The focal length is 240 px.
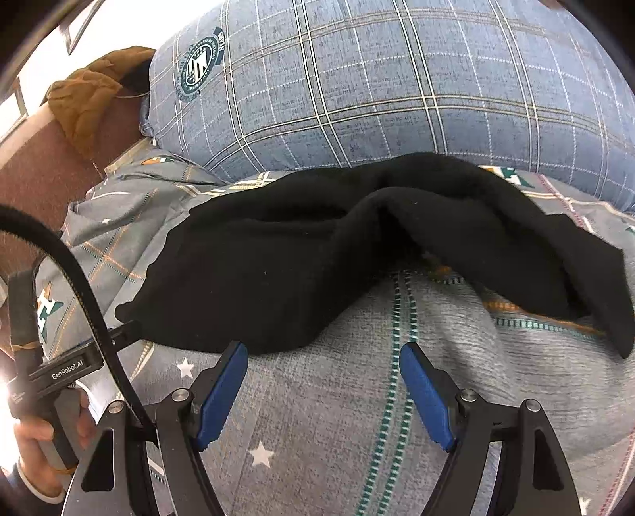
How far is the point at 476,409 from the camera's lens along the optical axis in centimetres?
6.1

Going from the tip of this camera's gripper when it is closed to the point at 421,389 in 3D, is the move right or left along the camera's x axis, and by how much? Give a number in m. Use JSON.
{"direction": "right", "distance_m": 0.040}

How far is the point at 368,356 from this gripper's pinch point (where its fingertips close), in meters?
0.03

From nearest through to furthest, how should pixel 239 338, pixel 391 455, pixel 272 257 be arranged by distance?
pixel 391 455
pixel 239 338
pixel 272 257

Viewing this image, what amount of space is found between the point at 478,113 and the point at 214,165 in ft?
1.59

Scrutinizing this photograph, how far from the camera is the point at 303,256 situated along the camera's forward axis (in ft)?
0.63

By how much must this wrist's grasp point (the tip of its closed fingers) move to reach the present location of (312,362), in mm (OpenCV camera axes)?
(-5, 16, 19)

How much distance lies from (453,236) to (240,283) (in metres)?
0.16

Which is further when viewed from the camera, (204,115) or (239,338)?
(204,115)

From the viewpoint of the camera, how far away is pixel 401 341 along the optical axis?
0.455 ft

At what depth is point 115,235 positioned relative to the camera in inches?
12.24

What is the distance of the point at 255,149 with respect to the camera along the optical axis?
385 mm

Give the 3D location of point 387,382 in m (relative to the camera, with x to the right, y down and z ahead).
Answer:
(0.039, 0.058, 0.127)

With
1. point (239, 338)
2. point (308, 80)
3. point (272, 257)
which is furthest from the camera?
point (308, 80)

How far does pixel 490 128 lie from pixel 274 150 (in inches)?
13.89

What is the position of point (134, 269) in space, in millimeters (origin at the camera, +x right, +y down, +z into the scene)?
(-309, -17, 327)

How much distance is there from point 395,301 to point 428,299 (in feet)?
0.08

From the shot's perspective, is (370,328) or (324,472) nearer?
(324,472)

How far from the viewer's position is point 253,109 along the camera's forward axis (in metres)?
0.34

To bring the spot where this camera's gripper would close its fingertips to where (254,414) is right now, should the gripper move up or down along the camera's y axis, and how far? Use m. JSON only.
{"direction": "down", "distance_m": 0.049}

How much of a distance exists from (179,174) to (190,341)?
0.40m

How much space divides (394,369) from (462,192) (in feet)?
0.38

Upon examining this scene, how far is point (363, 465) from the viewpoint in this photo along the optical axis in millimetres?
100

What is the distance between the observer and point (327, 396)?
0.13 metres

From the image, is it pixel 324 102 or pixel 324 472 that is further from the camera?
pixel 324 102

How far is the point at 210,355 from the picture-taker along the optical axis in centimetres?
17.2

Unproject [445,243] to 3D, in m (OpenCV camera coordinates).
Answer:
(0.066, -0.019, 0.114)
